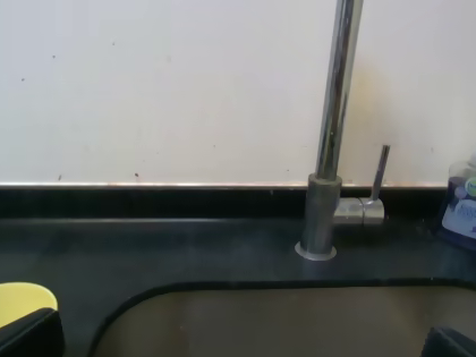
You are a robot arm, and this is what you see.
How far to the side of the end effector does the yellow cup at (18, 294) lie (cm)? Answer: Left: 15.7cm.
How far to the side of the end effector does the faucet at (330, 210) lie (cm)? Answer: Right: 6.9cm.
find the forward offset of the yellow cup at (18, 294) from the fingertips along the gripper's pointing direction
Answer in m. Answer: 0.096m.
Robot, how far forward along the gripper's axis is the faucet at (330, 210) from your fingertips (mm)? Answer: 236mm.
